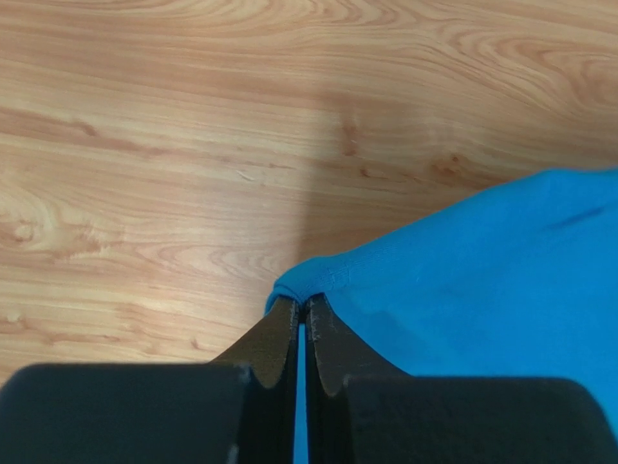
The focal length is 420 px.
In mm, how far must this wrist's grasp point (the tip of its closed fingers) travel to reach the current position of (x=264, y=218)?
209

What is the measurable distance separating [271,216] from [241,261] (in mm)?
47

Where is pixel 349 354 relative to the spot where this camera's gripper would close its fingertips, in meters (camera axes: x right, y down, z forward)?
(0.010, 0.004, -0.065)

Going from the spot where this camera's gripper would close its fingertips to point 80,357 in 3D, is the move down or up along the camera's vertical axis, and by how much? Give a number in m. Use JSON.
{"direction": "down", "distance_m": 0.089}

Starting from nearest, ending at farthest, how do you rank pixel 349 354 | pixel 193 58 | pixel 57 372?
pixel 57 372, pixel 349 354, pixel 193 58

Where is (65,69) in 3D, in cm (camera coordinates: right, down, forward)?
(-19.3, -12.8, 32.7)

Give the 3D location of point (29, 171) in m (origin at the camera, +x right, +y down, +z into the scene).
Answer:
(-0.228, -0.049, 0.335)

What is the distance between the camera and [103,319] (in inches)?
14.02

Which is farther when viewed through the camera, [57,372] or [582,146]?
[582,146]

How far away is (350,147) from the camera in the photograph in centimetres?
34.9

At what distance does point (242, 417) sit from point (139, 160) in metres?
0.341

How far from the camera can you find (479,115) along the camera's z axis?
35.2 cm

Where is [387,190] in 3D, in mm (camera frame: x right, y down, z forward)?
(66, -35, 356)

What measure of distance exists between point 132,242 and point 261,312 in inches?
4.89

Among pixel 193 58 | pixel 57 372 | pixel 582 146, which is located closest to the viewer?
pixel 57 372

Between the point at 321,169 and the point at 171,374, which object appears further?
the point at 321,169

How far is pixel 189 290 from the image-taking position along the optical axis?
1.172 feet

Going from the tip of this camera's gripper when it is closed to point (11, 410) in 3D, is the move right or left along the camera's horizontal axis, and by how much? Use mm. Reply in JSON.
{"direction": "left", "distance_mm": 20}

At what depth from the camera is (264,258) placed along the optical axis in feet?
1.172

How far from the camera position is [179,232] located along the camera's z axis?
35.0 cm

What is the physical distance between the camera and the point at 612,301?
1.055 ft

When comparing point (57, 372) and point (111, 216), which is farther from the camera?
point (111, 216)

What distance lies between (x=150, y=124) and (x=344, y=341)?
30.1cm

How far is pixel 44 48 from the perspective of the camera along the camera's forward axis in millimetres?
323

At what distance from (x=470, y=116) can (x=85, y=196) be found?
0.327m

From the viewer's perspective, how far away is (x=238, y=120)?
0.340 metres
